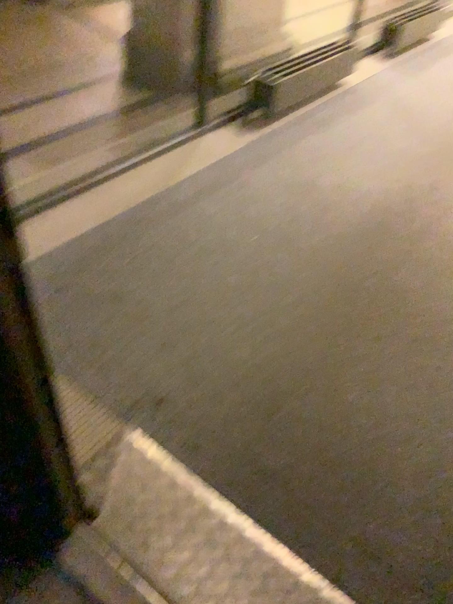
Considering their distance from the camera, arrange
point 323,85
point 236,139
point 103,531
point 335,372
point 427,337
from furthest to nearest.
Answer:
point 323,85 > point 236,139 > point 427,337 > point 335,372 > point 103,531

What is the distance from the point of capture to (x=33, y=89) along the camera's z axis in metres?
3.66

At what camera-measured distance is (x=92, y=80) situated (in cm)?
390

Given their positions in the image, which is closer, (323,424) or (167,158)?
(323,424)

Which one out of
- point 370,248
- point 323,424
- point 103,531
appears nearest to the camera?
point 103,531

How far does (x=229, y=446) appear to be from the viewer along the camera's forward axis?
1.60 metres

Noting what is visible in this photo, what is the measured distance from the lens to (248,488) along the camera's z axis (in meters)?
1.50

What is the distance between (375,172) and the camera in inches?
121

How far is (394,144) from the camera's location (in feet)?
11.2

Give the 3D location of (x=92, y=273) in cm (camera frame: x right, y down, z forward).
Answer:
(-58, -9, 216)

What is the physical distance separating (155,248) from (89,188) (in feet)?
2.01

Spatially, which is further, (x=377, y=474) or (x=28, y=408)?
(x=377, y=474)

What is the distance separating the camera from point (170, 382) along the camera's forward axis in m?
1.77

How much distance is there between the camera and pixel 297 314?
2.08 meters

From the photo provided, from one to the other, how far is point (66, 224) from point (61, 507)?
1476mm

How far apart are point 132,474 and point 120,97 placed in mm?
3026

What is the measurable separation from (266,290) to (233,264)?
0.22 m

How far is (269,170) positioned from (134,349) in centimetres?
158

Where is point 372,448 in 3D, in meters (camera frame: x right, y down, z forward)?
(0.48, 0.50, 1.64)

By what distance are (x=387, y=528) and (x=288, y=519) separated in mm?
287

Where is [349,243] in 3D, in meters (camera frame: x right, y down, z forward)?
(0.62, -0.26, 2.49)

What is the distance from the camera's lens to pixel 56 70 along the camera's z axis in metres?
3.99

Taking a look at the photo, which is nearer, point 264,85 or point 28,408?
point 28,408
